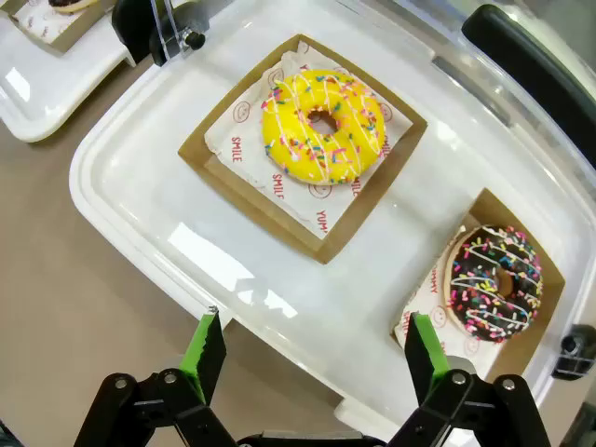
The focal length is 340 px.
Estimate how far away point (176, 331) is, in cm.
23.5
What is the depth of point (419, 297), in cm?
23.6
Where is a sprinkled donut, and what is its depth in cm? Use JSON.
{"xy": [494, 277], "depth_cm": 22.0}
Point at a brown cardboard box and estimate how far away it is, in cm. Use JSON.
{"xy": [249, 200], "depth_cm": 24.5}
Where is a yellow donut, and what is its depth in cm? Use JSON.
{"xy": [318, 158], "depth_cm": 22.4}
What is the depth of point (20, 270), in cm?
22.5
